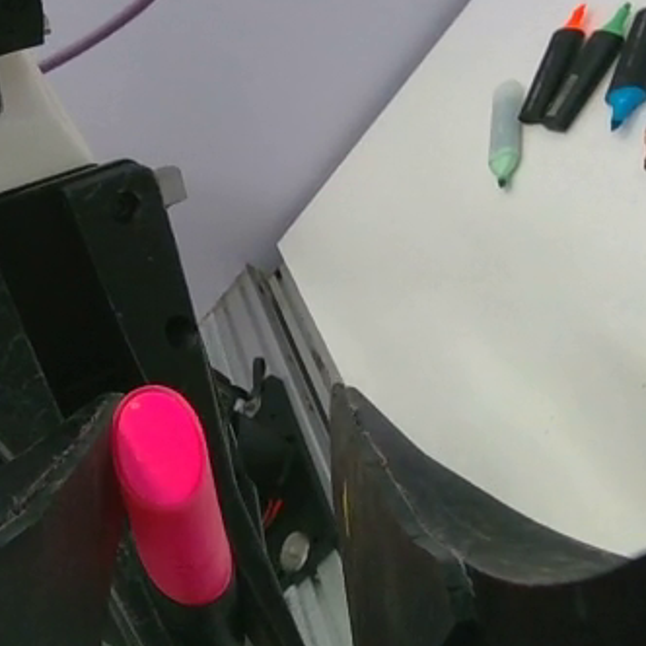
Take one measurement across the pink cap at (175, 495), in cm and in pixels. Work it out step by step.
Real size ≈ 1.5 cm
Endpoints: (126, 506), (213, 487)
Size in the image = sqrt((213 - 126)^2 + (506 - 487)^2) = 89 px
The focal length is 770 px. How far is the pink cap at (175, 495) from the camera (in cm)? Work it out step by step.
Depth = focal length * real size / size in the image = 770 * 1.5 / 89 = 13.0 cm
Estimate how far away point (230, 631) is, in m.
0.155
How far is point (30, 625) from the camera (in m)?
0.086
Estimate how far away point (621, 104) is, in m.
0.488
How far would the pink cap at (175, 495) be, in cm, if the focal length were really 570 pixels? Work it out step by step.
Depth = focal length * real size / size in the image = 570 * 1.5 / 89 = 9.6 cm
